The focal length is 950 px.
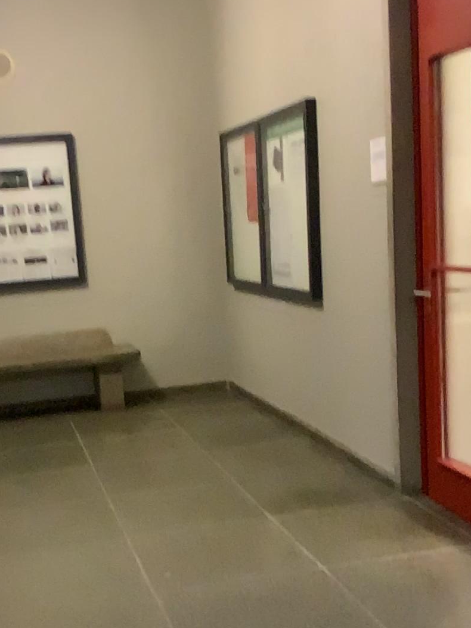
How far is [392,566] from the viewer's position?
359 cm

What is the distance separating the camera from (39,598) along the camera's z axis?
11.4ft

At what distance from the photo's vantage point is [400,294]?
4482 mm

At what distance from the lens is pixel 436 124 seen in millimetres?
4443

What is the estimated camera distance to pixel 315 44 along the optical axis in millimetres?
5185

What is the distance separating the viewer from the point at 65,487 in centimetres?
487

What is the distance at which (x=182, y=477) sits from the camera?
16.1 ft
